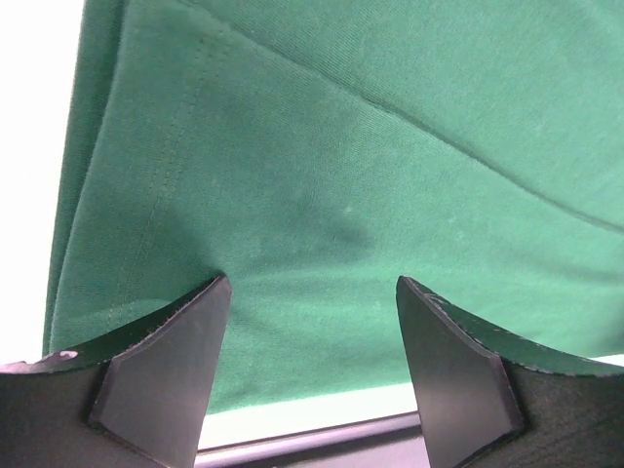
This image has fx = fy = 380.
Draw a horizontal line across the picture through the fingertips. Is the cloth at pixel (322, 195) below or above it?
The cloth at pixel (322, 195) appears above the fingertips in the picture.
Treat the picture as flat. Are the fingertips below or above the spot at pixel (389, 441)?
The fingertips appear above the spot at pixel (389, 441) in the picture.
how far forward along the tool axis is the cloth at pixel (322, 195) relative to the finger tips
2.2 cm along the approach axis.
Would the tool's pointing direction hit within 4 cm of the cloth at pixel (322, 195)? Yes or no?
yes
